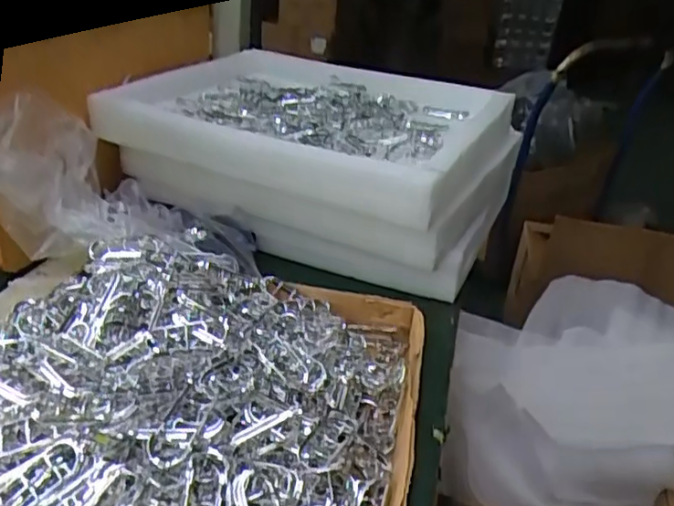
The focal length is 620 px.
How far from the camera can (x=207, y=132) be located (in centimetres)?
55.7

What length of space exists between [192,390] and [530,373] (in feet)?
2.60

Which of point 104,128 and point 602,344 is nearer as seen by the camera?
point 104,128

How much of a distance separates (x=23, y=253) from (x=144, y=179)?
5.68 inches

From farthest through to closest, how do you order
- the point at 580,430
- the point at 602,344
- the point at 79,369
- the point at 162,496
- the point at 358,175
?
the point at 602,344, the point at 580,430, the point at 358,175, the point at 79,369, the point at 162,496

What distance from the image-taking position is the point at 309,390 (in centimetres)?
39.3

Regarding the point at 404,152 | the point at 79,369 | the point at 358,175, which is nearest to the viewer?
the point at 79,369

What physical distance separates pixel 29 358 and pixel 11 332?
0.05 metres

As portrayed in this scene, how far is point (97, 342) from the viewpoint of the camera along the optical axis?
0.37m

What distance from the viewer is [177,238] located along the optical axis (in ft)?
1.85

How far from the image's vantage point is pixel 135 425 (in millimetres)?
324

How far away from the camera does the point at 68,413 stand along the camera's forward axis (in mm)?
319

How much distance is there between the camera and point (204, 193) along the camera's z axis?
0.61 meters

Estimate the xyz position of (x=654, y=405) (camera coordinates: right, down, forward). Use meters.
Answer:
(0.481, 0.232, 0.943)

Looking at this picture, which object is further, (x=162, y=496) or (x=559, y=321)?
(x=559, y=321)

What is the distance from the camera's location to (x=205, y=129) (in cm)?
55.8

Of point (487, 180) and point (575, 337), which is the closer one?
point (487, 180)

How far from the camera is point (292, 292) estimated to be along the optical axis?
1.648ft

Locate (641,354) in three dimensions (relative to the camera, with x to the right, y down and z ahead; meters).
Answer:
(0.509, 0.170, 1.040)

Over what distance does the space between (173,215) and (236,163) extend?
89 mm

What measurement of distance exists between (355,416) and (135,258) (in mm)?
205

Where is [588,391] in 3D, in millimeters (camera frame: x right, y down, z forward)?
(394, 217, 976)

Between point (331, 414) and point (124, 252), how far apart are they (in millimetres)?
213
